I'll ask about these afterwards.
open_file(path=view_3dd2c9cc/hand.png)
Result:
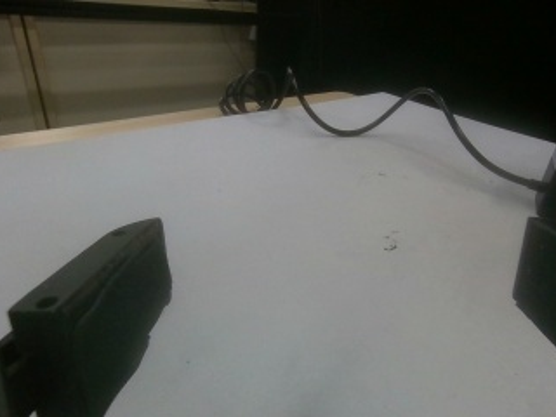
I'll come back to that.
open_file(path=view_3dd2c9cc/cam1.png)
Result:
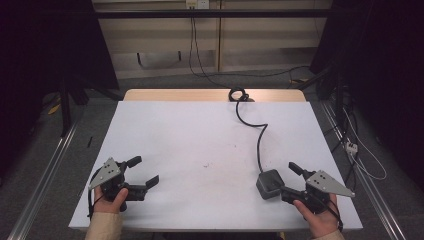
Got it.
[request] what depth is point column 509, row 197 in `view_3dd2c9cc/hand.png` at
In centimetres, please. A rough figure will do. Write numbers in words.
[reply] Thirty-six centimetres
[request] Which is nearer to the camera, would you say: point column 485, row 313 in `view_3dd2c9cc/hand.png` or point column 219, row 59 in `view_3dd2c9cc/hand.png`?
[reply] Point column 485, row 313 in `view_3dd2c9cc/hand.png`
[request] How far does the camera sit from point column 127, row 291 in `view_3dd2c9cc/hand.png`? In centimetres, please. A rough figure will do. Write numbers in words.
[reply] Seven centimetres
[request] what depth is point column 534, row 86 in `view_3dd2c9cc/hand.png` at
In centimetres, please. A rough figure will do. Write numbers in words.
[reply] Sixty-three centimetres
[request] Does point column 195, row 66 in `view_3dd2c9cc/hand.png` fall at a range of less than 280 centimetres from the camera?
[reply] Yep
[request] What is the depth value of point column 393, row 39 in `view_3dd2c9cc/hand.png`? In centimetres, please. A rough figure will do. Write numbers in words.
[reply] Eighty-nine centimetres
